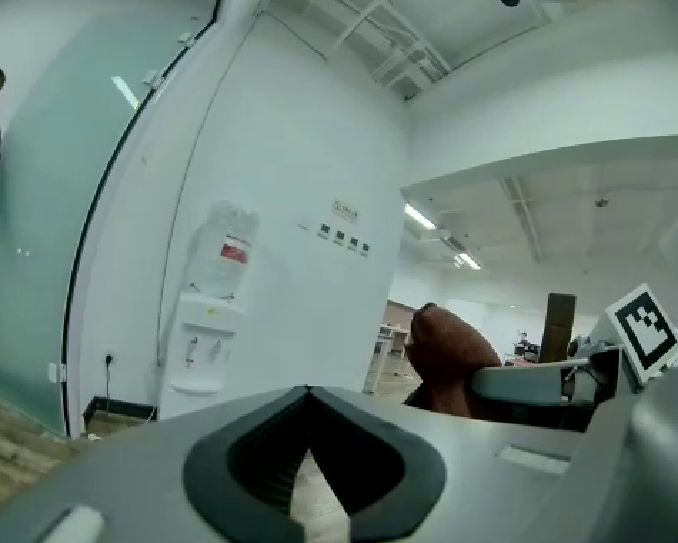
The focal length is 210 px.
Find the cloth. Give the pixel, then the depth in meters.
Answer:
[450, 349], 0.165 meters

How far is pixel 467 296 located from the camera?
5.76 meters

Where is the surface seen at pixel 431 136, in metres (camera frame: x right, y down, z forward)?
(0.860, -1.213, 1.754)

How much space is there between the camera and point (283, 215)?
126.8 centimetres

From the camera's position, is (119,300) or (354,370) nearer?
(119,300)

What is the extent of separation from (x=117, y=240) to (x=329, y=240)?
49.09 inches

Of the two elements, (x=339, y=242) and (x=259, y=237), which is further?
(x=339, y=242)

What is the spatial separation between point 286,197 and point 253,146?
37.4 centimetres

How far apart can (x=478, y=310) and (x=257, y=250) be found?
6899mm

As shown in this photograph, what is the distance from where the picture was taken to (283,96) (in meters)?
1.23

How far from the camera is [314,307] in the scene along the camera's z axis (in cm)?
142.2

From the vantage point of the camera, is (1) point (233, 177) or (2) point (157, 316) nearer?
(2) point (157, 316)

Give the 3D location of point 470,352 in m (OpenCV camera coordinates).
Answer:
(0.111, 0.065, 0.163)

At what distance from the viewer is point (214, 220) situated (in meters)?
0.85

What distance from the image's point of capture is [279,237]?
1259mm

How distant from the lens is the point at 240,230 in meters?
0.90

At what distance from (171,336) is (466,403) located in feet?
3.21

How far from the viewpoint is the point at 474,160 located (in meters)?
1.39
